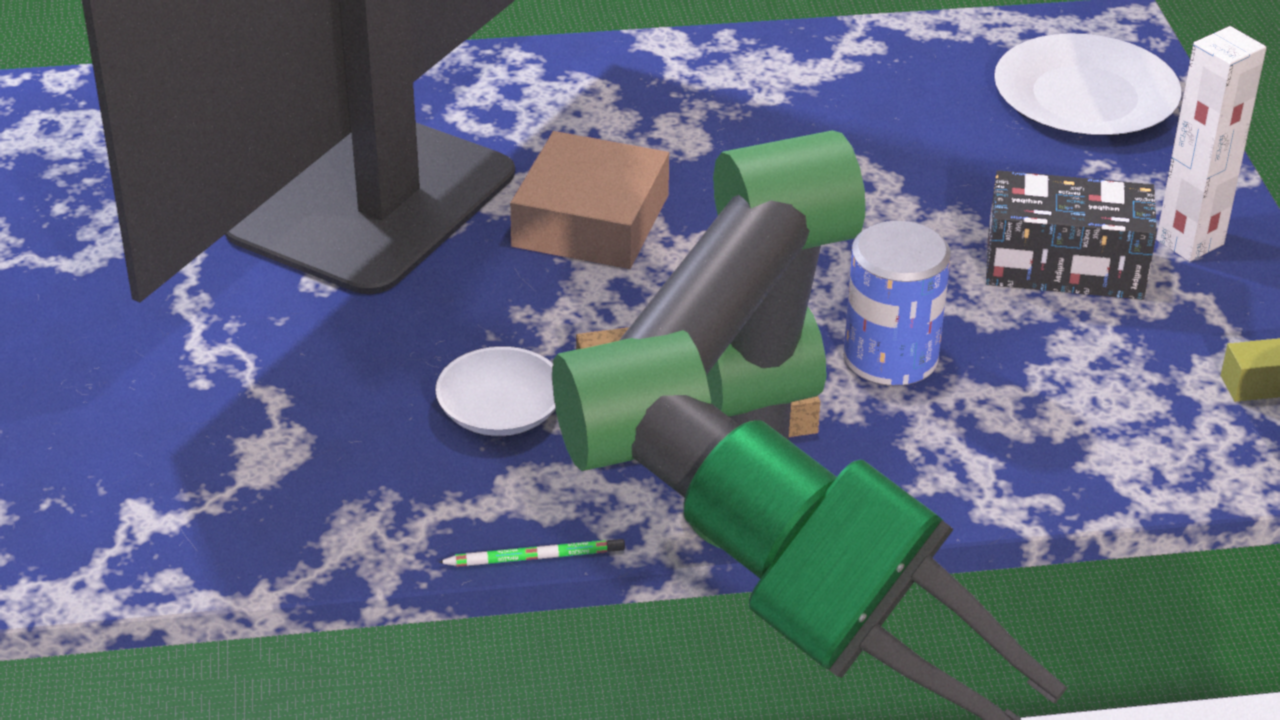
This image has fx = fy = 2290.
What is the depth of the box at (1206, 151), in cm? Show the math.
Physical size ~ 19.9 cm
Endpoints: (1184, 257), (1233, 28)
Size in pixels = sqrt((1233 - 1184)**2 + (257 - 28)**2) = 234 px
Distance from the camera = focal length * physical size / size in pixels = 2290 * 19.9 / 234 = 194.7 cm
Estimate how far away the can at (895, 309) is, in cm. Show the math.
Physical size ~ 12.7 cm
Endpoints: (889, 385), (904, 221)
Size in pixels = sqrt((904 - 889)**2 + (385 - 221)**2) = 165 px
Distance from the camera = focal length * physical size / size in pixels = 2290 * 12.7 / 165 = 176.3 cm
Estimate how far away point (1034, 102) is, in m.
2.06
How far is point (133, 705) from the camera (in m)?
2.49
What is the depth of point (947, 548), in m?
1.63
